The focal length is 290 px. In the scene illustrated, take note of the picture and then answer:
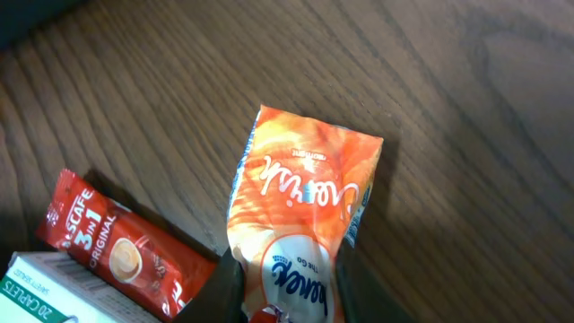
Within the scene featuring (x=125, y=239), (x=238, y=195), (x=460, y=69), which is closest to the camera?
(x=238, y=195)

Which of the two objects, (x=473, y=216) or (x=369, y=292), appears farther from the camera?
(x=473, y=216)

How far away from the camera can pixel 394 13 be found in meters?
0.157

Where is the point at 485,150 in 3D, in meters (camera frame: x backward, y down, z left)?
(-0.132, -0.005, -0.092)

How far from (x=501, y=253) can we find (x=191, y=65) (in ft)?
0.564

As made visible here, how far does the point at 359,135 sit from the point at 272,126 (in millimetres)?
31

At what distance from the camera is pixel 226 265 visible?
0.258 ft

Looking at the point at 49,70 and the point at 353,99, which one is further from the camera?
the point at 49,70

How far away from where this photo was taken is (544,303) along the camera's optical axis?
4.48 inches

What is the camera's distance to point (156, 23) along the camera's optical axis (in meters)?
0.168

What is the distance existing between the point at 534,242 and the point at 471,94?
0.070m

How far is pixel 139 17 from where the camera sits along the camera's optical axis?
170 millimetres

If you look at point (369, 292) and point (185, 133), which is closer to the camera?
point (369, 292)

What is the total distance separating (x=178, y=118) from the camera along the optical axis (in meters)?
0.149

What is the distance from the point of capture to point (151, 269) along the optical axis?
11.5cm

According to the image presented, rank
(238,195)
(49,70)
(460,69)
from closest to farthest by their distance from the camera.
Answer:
(238,195), (460,69), (49,70)

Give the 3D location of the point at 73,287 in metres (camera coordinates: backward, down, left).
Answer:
(-0.111, 0.049, 0.081)

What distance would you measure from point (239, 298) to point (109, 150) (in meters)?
0.113

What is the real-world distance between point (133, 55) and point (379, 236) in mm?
161

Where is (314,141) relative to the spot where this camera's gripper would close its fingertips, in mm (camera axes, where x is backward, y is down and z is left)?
(-4, -41, -10)

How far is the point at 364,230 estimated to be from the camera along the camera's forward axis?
0.416 feet

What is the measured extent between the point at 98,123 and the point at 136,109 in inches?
0.85

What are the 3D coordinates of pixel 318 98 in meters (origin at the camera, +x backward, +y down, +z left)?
(-0.146, -0.031, -0.017)

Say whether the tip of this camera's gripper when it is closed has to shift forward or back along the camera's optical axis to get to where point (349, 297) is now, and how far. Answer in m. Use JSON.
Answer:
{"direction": "back", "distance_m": 0.027}

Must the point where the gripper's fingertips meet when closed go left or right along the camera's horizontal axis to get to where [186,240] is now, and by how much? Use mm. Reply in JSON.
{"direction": "left", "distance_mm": 44}

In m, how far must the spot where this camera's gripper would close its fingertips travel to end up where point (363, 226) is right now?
0.048

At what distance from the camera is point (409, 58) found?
0.148 m
